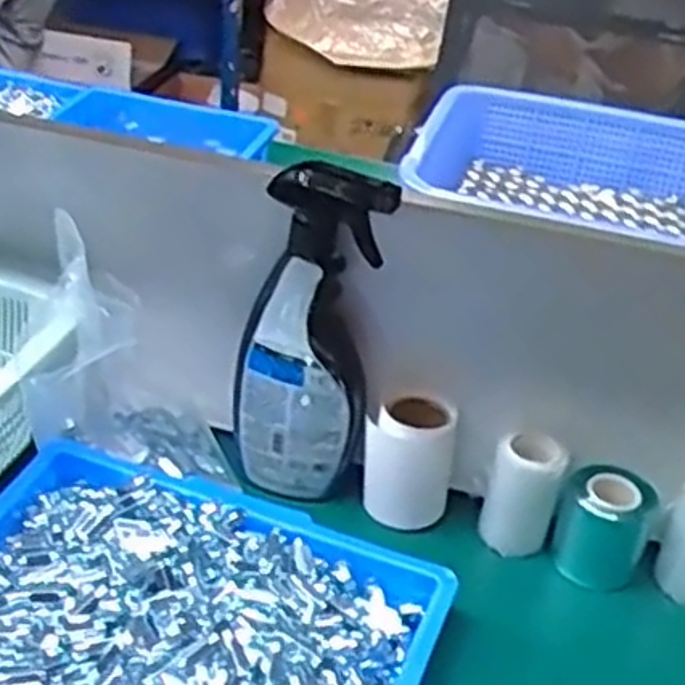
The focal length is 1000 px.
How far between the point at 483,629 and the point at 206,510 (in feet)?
0.65

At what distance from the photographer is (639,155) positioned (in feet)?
3.14

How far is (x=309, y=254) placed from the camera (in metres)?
0.65

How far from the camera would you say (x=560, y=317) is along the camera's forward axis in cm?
69.2

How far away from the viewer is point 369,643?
1.949ft

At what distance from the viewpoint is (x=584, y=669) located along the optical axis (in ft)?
2.15

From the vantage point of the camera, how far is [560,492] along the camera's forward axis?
688 mm

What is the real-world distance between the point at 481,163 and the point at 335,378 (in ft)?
1.12

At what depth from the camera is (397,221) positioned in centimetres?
63.0

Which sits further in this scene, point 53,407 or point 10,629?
point 53,407

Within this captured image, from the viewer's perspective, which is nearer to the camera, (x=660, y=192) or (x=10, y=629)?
(x=10, y=629)

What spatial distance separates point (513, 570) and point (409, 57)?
1.99 metres

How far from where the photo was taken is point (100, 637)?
557mm

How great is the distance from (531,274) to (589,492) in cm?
15.2

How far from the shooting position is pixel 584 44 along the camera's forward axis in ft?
7.44

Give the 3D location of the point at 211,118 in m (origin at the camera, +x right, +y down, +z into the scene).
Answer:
(-0.155, -0.266, 1.182)

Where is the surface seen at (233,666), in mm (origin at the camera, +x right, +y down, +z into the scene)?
(-59, 176, 540)

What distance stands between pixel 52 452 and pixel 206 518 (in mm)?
122

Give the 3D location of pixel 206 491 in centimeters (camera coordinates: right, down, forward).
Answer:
(-9.3, 10.2, 67.9)

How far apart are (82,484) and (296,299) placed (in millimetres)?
192

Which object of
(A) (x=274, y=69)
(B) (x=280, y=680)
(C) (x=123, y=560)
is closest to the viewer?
(B) (x=280, y=680)

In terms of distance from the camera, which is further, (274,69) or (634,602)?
(274,69)

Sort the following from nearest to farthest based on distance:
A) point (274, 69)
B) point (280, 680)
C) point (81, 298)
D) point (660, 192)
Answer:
point (280, 680) → point (81, 298) → point (660, 192) → point (274, 69)
